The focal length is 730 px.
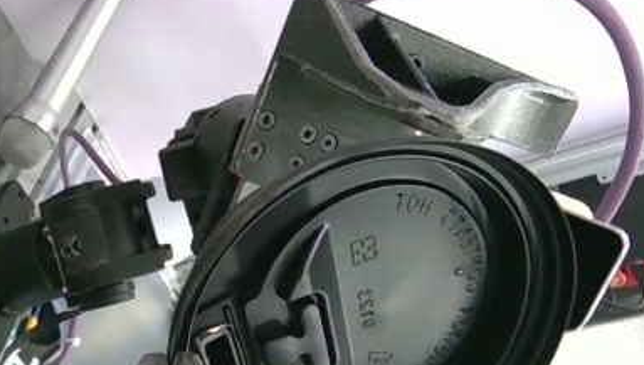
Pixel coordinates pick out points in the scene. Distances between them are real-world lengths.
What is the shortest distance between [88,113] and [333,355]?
70.3 cm

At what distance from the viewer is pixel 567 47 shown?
813 mm

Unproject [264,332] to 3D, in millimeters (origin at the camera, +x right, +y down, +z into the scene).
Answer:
(-13, 34, 162)

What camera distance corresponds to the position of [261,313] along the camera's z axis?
6.33 inches

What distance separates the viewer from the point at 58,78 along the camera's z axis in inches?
24.98

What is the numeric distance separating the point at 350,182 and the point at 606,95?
0.76 meters

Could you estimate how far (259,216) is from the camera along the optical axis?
14.7cm

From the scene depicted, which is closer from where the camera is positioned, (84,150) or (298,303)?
(298,303)

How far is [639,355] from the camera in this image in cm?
428.9

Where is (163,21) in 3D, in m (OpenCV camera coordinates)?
(-0.165, -0.166, 0.757)

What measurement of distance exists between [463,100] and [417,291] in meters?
0.09

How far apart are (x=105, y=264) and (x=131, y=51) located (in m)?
0.35

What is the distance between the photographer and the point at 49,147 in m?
0.62

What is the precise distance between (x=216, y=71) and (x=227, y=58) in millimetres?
20

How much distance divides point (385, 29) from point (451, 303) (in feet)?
0.30

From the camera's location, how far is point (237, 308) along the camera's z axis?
0.520 feet

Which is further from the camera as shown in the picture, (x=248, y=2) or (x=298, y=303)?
(x=248, y=2)

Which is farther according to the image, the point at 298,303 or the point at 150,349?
the point at 150,349

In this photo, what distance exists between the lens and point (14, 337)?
54.5 centimetres

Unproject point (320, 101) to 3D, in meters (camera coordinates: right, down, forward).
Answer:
(-0.002, -0.025, 0.236)

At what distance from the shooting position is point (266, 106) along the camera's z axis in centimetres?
23.3
